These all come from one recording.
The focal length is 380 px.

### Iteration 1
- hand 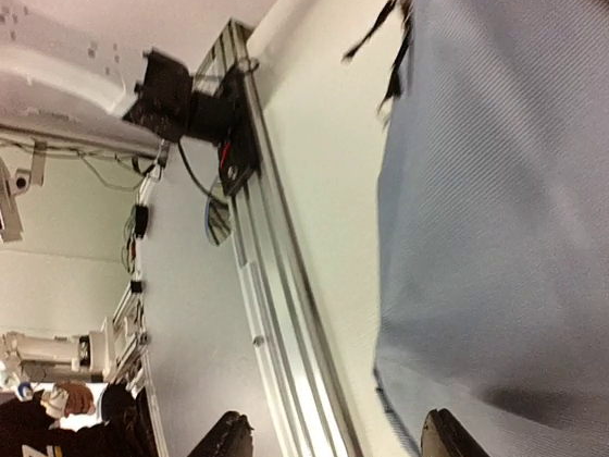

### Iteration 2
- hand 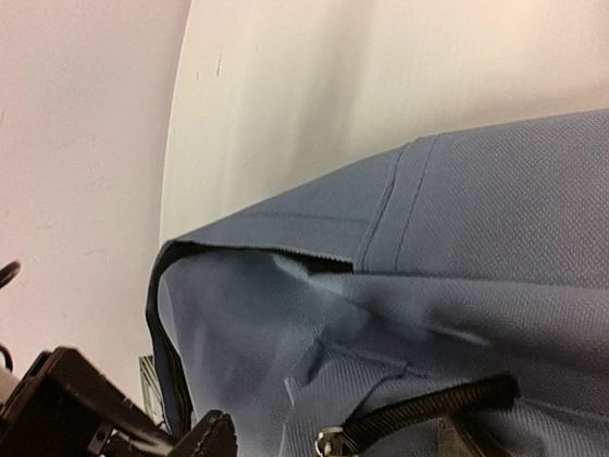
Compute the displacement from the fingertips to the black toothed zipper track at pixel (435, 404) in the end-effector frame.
right 2.2 centimeters / up 1.1 centimeters / back 0.2 centimeters

